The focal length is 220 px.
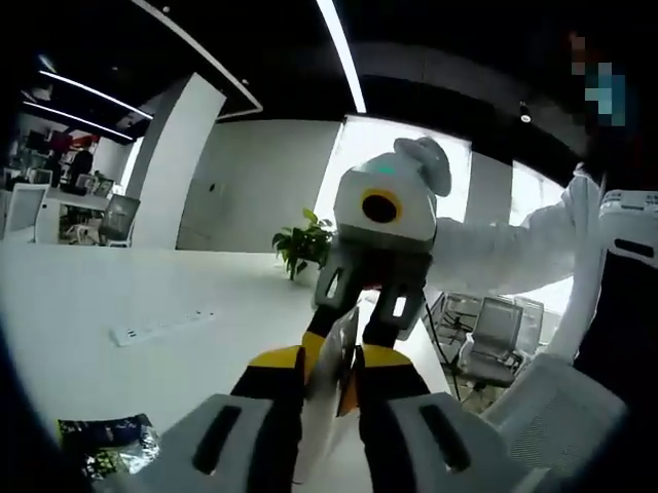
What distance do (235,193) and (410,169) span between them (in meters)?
3.224

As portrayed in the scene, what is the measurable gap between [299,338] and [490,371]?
5.223 ft

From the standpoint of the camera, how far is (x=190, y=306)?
446 mm

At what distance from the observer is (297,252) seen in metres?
0.985

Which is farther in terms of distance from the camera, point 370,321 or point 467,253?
point 467,253

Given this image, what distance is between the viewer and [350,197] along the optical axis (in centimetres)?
14.0

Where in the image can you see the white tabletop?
(93, 299)

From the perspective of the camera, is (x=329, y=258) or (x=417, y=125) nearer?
(x=329, y=258)

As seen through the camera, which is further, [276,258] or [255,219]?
[255,219]

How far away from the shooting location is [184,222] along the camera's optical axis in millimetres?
3065

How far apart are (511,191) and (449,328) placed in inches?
74.72

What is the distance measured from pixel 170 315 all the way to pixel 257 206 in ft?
8.587

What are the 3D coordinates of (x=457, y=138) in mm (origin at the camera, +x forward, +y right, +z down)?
(2228, 1618, -1413)

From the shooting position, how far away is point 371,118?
8.212ft

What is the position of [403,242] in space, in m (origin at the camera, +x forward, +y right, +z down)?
(0.153, 0.052, -0.003)

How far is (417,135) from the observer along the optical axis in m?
2.410

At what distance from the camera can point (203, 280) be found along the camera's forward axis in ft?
2.111

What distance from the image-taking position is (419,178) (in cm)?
12.0
